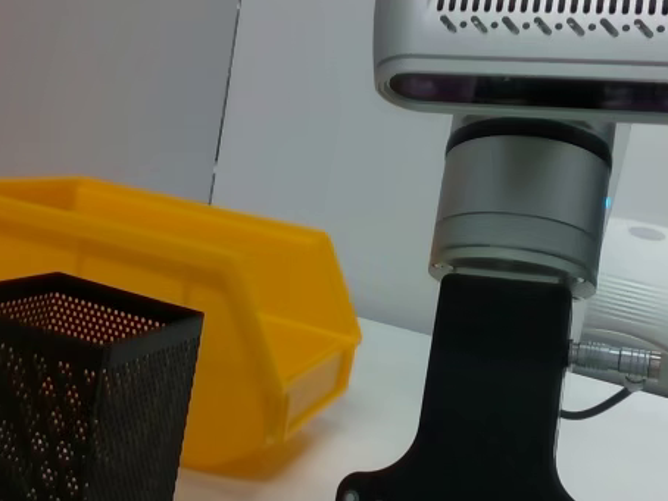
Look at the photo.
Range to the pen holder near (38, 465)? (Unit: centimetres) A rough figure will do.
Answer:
~31 cm
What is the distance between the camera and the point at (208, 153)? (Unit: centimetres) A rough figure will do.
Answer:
~94 cm
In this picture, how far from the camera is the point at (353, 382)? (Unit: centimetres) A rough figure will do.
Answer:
~68 cm
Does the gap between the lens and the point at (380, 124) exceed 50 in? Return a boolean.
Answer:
false
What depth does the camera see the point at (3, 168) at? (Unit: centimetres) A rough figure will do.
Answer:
~66 cm
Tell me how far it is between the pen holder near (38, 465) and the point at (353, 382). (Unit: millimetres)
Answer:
~396 mm
